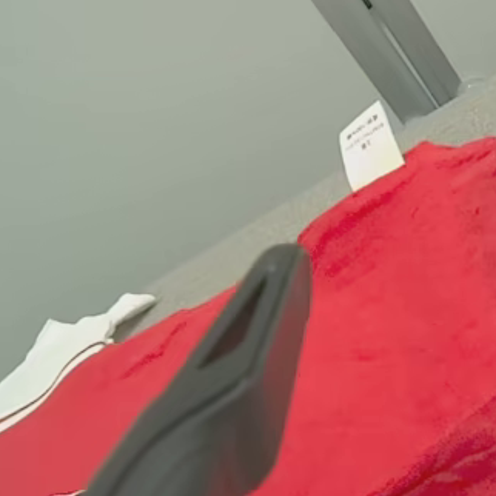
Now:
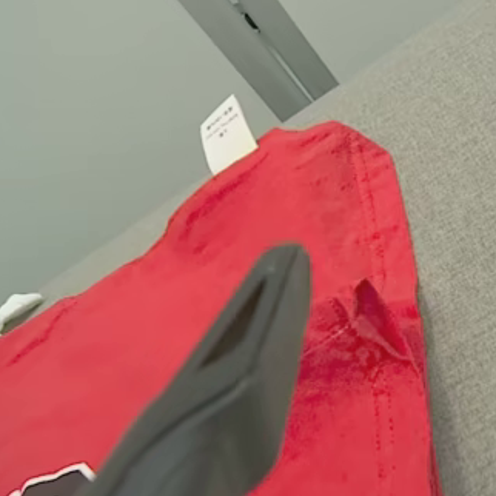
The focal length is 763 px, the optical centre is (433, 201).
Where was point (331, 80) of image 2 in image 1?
[449, 67]
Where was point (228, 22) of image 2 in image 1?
[342, 0]
